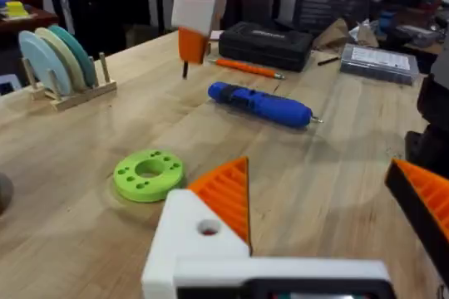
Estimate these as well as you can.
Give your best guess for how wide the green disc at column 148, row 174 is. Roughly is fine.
86 millimeters.
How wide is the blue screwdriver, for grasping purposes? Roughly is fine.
40 millimeters.
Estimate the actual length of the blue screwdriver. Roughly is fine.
221 millimeters.
